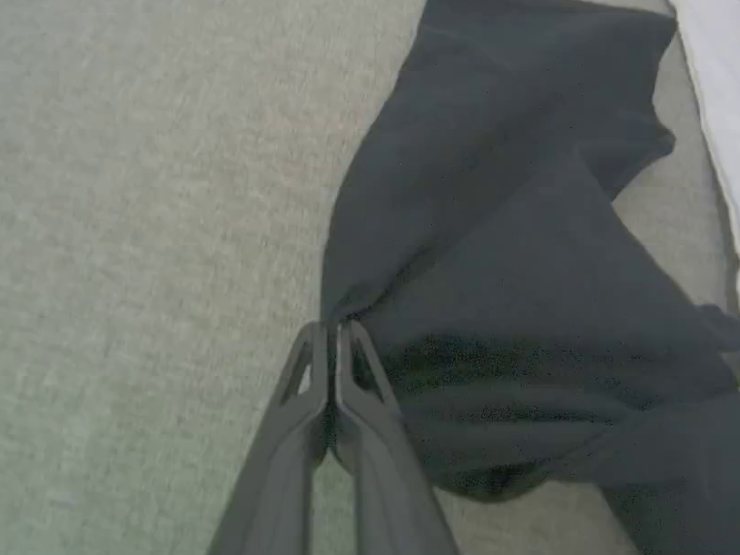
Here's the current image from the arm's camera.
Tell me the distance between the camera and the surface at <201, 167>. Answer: 13.8 centimeters
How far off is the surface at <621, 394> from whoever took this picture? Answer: 12.9 centimeters
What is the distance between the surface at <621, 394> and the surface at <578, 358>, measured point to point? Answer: 1.6 centimeters
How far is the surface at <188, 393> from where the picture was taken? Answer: 11.4 centimeters
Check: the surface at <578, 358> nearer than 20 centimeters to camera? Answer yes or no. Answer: yes
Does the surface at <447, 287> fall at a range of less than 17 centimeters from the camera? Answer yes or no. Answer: yes
